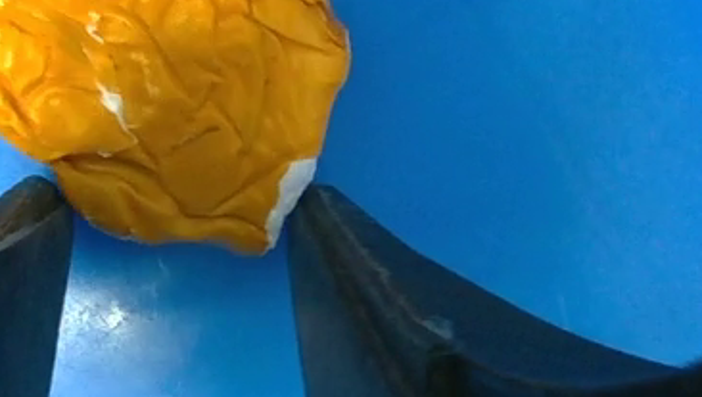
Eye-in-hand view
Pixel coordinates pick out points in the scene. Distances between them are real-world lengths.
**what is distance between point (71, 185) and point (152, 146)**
1.4 cm.

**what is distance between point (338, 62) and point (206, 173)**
2.6 cm.

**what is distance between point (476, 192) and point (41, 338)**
8.1 cm.

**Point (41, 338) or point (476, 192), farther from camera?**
Point (476, 192).

